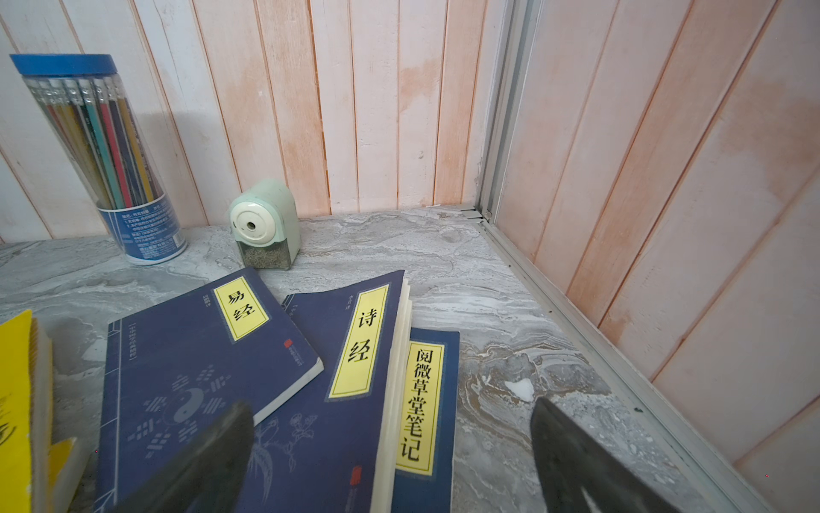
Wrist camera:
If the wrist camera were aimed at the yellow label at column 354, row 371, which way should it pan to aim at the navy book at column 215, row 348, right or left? left
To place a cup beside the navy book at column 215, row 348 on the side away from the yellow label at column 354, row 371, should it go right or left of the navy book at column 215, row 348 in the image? left
